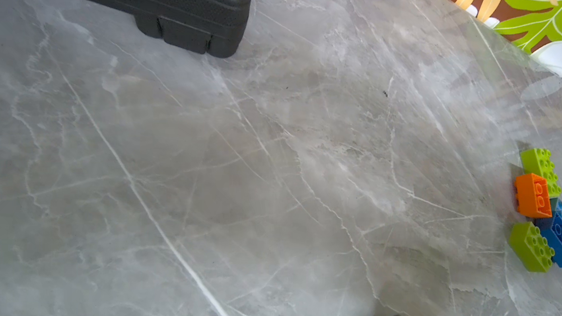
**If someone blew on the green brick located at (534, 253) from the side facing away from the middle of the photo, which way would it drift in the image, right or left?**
Left

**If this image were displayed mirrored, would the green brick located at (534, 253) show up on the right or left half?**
Left

